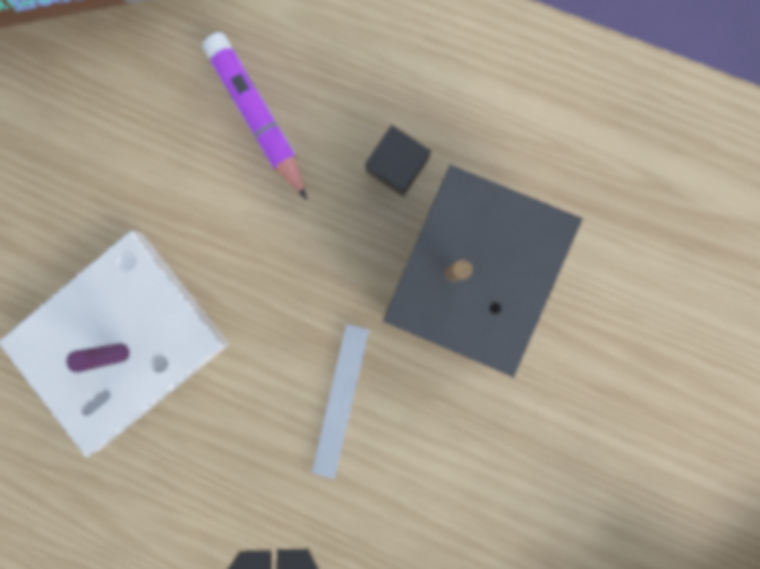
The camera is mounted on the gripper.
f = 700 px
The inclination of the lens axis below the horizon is 88°.
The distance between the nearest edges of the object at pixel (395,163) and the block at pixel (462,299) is 0.012 m.
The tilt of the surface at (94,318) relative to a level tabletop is 0°.
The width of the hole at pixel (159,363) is 0.009 m.
